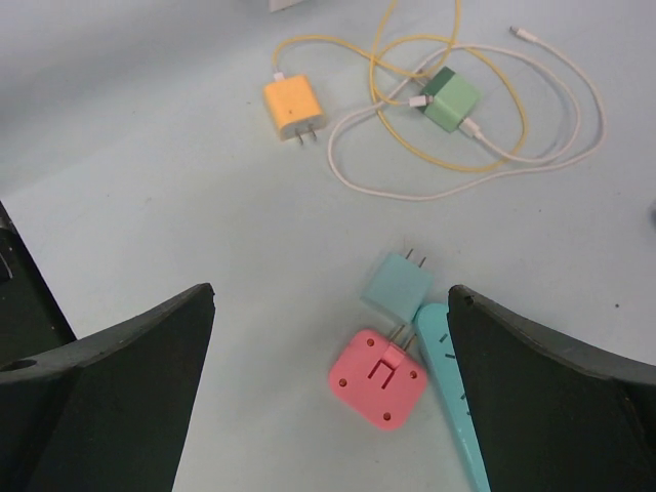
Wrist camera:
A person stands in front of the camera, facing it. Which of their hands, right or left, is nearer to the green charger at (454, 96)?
Left
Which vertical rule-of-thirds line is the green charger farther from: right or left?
Left
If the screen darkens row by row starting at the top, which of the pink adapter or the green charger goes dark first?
The green charger
